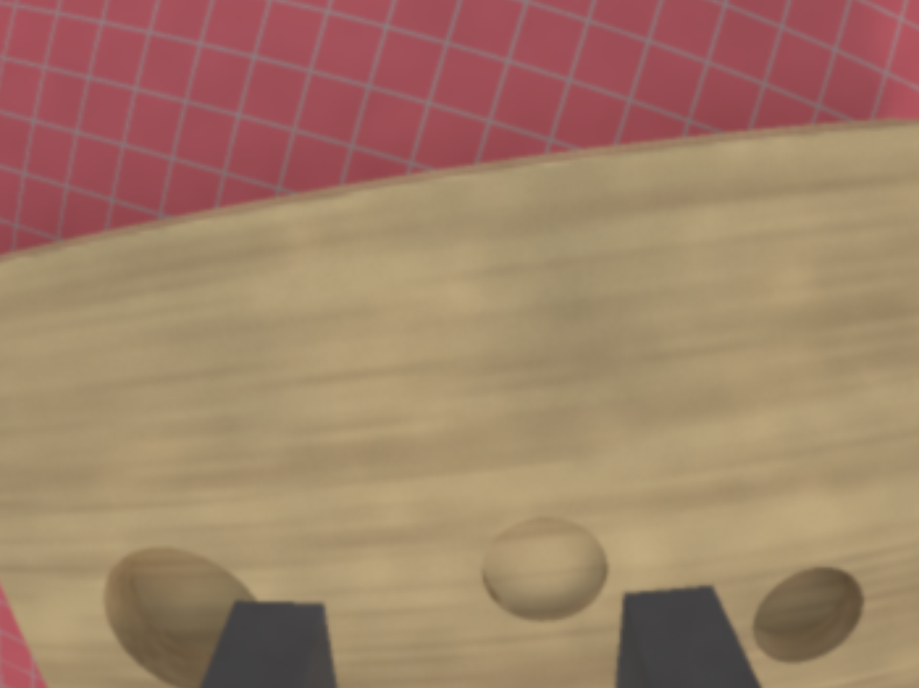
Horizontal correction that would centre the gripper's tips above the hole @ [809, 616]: 6.4 centimetres
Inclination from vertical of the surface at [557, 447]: 90 deg
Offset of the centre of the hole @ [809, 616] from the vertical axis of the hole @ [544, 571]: 5.3 centimetres
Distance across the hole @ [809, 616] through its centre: 2.3 centimetres
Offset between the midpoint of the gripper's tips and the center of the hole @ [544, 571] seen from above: 1.1 centimetres
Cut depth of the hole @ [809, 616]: 1.0 centimetres
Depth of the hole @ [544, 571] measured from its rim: 0.3 centimetres
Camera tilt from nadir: 17 deg
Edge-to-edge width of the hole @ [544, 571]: 2.2 centimetres
